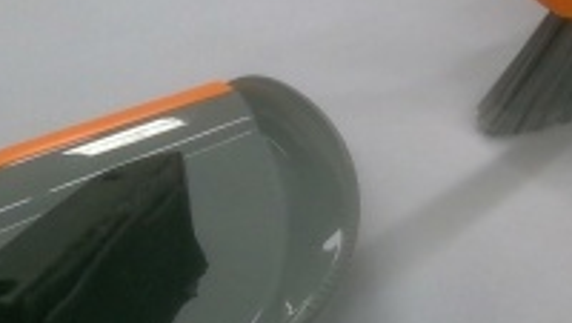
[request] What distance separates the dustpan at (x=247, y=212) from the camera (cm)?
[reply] 22.4 cm
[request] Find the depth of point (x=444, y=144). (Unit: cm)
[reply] 25.3 cm
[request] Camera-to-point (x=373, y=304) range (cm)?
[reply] 19.4 cm
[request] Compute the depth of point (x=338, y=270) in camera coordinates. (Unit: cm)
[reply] 20.1 cm
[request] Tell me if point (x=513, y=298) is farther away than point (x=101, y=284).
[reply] yes
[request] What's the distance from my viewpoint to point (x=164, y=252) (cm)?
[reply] 8.3 cm
